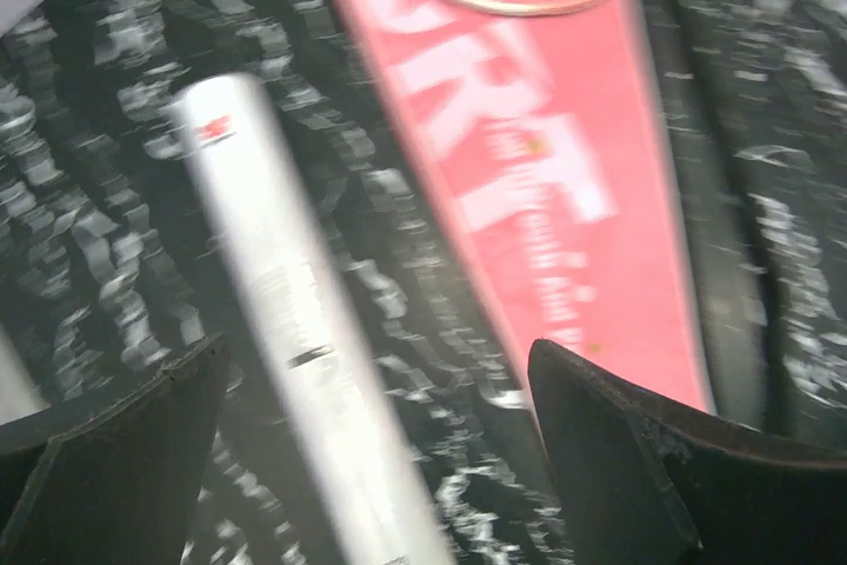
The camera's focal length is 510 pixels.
lateral delta fingertips to the white-grey tube at x=260, y=212
8.2 cm left
tcp to the white-grey tube at x=260, y=212 along the approach axis, how far
17.6 cm
